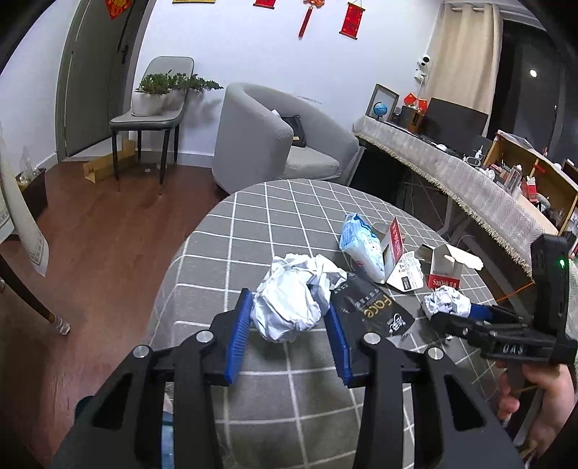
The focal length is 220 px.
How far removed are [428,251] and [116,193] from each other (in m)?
1.45

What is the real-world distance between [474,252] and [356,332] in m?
1.24

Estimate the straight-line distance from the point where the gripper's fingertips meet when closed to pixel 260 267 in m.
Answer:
0.07

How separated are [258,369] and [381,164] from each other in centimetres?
169.2

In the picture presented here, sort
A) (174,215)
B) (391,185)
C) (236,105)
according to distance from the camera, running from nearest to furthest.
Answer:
(236,105) < (174,215) < (391,185)

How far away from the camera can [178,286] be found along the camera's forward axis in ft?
0.50

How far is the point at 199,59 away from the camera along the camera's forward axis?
3.378 feet

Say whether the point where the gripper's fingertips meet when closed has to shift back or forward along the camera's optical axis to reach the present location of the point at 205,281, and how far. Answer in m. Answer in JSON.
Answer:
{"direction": "forward", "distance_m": 0.032}

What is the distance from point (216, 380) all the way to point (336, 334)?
0.05 m

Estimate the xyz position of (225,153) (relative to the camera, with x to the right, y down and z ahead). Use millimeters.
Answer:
(-311, -436, 1036)

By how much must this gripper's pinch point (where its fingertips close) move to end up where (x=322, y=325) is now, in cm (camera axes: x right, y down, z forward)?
(2.8, 3.2, 3.0)

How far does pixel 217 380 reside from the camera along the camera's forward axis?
0.06m

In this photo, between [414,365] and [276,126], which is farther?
[276,126]

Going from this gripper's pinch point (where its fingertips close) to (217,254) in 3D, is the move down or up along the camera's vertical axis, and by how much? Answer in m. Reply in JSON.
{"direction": "up", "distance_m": 0.021}

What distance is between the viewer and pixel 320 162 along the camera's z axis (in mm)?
1112

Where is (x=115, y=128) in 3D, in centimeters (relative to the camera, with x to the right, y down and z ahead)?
(-92.3, -59.6, 81.4)

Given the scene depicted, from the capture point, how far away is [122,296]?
1.967 feet

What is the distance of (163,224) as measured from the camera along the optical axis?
3.101 feet

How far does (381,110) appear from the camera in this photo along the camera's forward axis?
1382 mm

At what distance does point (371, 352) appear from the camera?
0.221 ft

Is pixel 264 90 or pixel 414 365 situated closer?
pixel 414 365

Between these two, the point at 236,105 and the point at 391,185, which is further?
the point at 391,185

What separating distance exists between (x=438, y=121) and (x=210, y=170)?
1780 millimetres

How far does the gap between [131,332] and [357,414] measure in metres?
0.70

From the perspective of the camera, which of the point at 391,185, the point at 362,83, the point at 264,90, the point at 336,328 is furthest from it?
the point at 391,185

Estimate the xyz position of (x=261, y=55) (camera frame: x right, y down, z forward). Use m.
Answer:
(-0.175, -1.235, 1.099)

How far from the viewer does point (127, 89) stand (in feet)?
3.28
